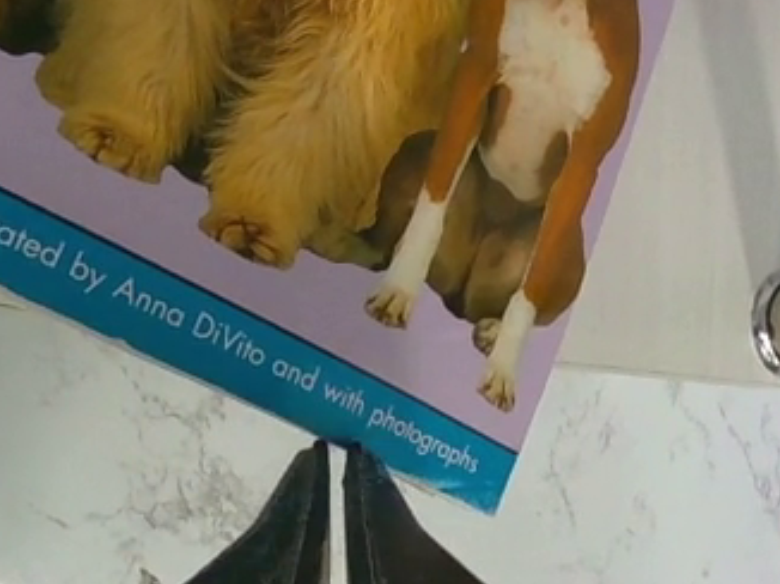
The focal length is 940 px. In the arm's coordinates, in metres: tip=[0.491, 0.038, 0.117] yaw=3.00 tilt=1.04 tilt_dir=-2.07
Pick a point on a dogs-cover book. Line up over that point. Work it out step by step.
Dogs-cover book: pixel (247, 63)
Where the gripper would land: (128, 451)
Error right in the picture ~ -0.019 m, after correcting for the viewing angle (in raw pixels, the point is right of the landing spot)
Error up in the picture ~ 0.061 m
Picture right, in the arm's axes = (cos(yaw), sin(yaw)) = (cos(3.00), sin(3.00)) = (-0.990, 0.141)
Picture up, in the arm's axes = (-sin(yaw), cos(yaw)) = (-0.141, -0.990)
Move = error right * picture right + error up * picture up = -0.019 * (-0.990, 0.141) + 0.061 * (-0.141, -0.990) = (0.010, -0.063) m
Goal = tip + move = (0.491, 0.038) + (0.010, -0.063) = (0.501, -0.025) m
Length of the move = sqrt(0.010**2 + (-0.063)**2) = 0.064 m
Lined up before the move (within 0.02 m)? 0.064 >= 0.02, so no
